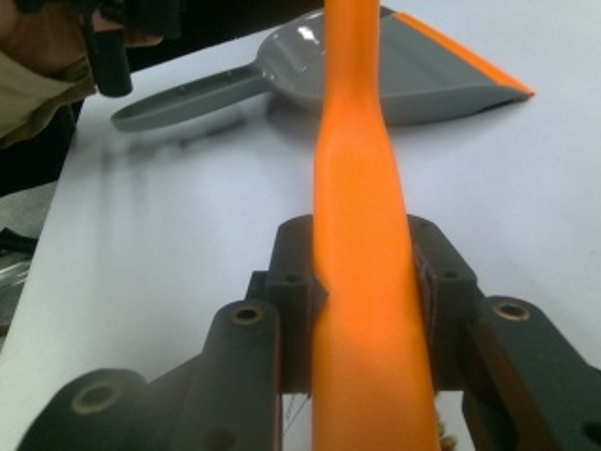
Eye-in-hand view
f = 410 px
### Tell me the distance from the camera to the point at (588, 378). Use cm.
5.1

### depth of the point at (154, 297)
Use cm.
20.5

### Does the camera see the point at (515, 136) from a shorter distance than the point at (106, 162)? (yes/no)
yes

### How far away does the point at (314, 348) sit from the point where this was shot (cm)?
7.7

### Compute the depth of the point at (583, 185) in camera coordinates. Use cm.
18.7

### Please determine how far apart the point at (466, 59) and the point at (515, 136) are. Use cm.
9.0

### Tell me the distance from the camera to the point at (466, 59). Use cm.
28.2

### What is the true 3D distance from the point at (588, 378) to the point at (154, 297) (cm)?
19.0

